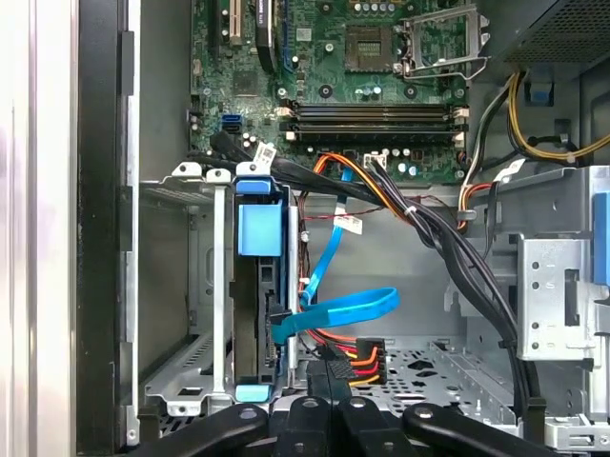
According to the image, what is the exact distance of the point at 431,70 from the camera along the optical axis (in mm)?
328

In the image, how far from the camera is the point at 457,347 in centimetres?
34.2

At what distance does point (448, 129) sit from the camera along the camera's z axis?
12.61 inches

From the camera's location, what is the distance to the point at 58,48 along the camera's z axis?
1.172ft

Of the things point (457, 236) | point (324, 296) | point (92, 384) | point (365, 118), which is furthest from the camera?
point (324, 296)

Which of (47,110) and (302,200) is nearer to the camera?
(302,200)

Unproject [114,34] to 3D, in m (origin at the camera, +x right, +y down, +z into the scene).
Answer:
(-0.089, -0.094, 0.177)

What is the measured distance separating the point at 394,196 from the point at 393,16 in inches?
6.85

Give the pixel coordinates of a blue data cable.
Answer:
(343, 307)

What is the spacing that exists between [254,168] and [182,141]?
0.140 meters

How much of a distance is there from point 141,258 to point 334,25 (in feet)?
0.843

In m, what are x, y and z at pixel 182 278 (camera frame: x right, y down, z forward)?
(-0.104, 0.040, 0.327)

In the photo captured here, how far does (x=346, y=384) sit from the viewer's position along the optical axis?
14.0cm

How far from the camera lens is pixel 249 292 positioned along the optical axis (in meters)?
0.198

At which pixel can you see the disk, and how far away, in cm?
(259,315), 19.2 cm

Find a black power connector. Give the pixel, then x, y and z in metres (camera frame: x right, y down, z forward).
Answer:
(363, 349), at (0.033, 0.064, 0.205)

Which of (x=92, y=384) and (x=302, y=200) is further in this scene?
(x=302, y=200)

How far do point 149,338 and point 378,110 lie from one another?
253mm

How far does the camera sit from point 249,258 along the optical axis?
7.77 inches

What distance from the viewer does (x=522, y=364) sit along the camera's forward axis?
0.646 feet
